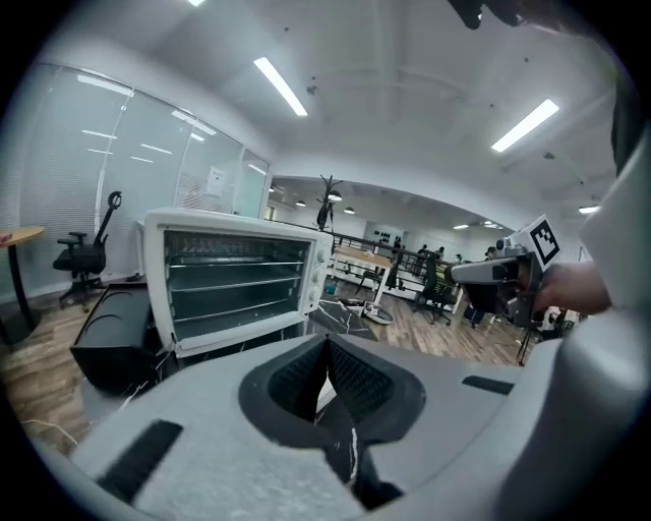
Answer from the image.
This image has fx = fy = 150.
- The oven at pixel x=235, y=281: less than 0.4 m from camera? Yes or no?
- yes
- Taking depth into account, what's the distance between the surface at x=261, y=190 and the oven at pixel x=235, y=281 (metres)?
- 3.80 m
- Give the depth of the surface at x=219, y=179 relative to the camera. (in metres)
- 2.28 m
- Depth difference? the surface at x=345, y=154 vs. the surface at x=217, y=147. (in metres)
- 1.02 m
